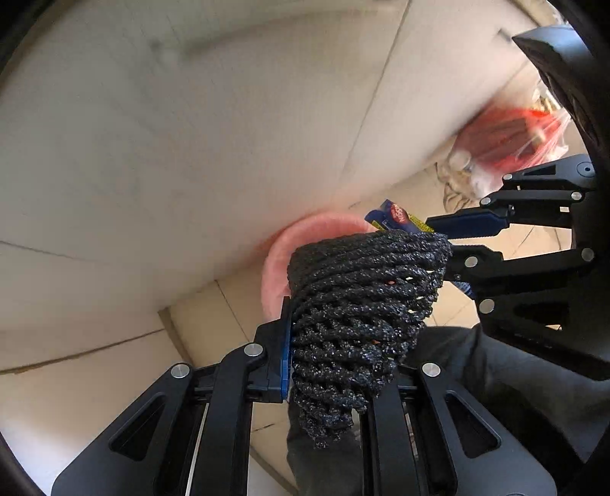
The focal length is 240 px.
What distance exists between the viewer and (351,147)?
28.5 cm

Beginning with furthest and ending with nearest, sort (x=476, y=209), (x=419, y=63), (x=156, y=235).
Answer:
(x=156, y=235)
(x=419, y=63)
(x=476, y=209)

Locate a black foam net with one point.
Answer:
(358, 317)

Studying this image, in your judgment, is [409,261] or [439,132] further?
[439,132]

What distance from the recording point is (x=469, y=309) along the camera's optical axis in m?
0.727

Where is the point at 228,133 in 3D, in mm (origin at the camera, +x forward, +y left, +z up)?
(144, 51, 81)

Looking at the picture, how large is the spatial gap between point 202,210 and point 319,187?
0.206 m

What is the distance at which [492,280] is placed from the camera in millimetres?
78

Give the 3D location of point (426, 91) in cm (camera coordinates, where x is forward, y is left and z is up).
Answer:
(20.3, -14.8, 18.8)

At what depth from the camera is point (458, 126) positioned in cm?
38.2

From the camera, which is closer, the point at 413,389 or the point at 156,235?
the point at 413,389

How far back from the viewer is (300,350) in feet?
0.242

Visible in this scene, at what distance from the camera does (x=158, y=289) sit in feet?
1.343

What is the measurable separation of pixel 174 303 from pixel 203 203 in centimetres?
60.3

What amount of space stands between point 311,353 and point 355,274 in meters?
0.028

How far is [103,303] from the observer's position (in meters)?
0.281

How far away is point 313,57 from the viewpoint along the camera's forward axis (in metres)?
0.108
